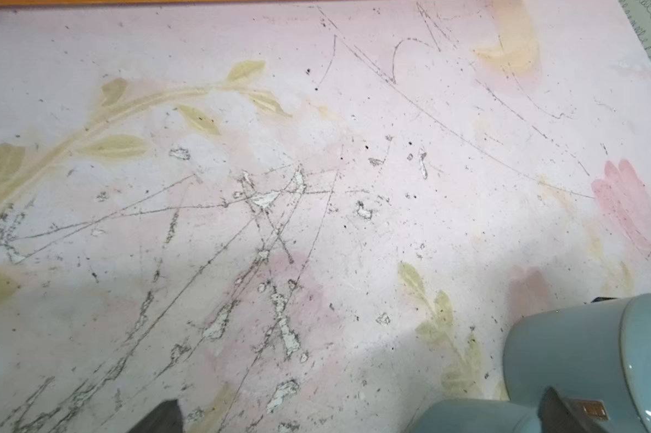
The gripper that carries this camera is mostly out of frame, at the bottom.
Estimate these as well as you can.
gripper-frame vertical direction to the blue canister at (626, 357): down
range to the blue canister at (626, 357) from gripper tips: 158 mm
